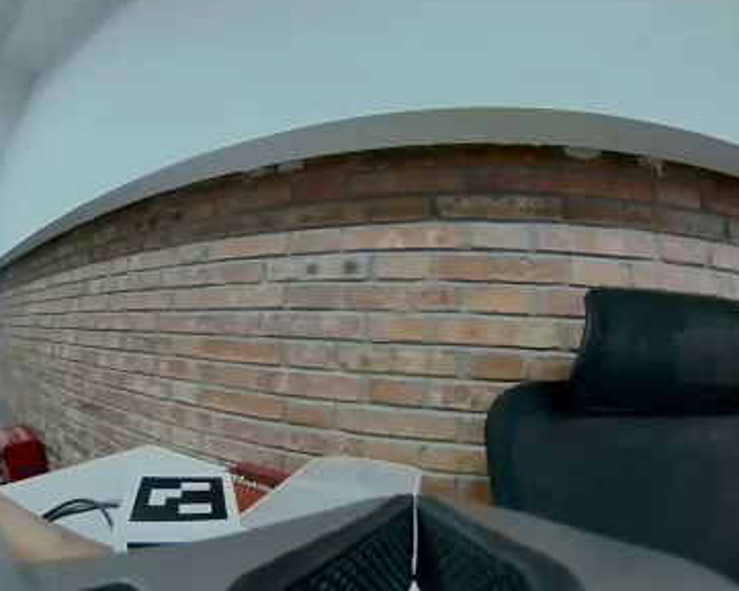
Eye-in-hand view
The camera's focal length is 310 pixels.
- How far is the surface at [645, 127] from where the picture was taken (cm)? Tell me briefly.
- The camera is separated from the surface at [645, 127] by 34.9 centimeters.
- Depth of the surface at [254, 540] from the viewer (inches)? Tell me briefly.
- Seen from the camera, the surface at [254, 540] lies at a depth of 2.7 inches.
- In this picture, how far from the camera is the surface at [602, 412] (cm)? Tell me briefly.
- The depth of the surface at [602, 412] is 30.0 centimeters.
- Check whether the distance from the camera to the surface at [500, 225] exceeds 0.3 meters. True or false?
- true
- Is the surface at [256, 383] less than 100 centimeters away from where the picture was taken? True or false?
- true
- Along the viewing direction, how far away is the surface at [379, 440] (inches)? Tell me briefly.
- Relative to the camera, the surface at [379, 440] sits at a depth of 21.0 inches.
